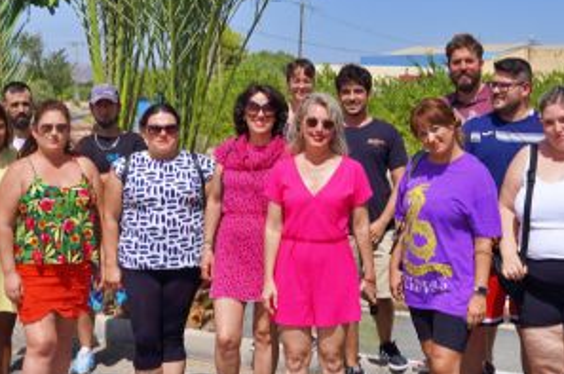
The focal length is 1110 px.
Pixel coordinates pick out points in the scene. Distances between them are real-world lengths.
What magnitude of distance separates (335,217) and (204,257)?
912mm

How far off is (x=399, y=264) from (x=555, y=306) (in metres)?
0.80

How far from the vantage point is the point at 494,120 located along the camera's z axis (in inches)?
216

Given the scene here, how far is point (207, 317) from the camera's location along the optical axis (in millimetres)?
8345

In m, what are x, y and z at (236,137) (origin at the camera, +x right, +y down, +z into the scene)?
(-0.23, -0.25, 5.65)

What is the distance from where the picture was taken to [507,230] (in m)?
4.94

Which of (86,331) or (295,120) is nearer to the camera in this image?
(295,120)

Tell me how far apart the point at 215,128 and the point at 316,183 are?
4222 mm

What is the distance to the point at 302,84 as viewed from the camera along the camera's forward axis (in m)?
6.28

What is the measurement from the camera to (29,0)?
9931mm

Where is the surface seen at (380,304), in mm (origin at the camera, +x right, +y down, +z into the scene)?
(598, 712, 6727)

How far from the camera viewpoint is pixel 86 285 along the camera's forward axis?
227 inches

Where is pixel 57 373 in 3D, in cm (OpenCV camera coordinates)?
(-113, 94, 582)

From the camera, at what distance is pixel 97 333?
7.96 metres

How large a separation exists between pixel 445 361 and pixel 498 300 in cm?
59

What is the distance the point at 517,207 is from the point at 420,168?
0.49m

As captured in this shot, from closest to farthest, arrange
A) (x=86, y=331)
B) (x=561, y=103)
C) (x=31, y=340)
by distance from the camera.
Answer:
(x=561, y=103) < (x=31, y=340) < (x=86, y=331)

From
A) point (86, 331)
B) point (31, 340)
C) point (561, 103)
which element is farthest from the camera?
point (86, 331)

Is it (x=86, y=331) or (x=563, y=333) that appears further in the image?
(x=86, y=331)

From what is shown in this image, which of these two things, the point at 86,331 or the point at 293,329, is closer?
the point at 293,329

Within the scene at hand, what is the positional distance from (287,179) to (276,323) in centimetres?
69

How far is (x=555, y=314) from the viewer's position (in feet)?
15.9

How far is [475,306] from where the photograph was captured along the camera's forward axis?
192 inches
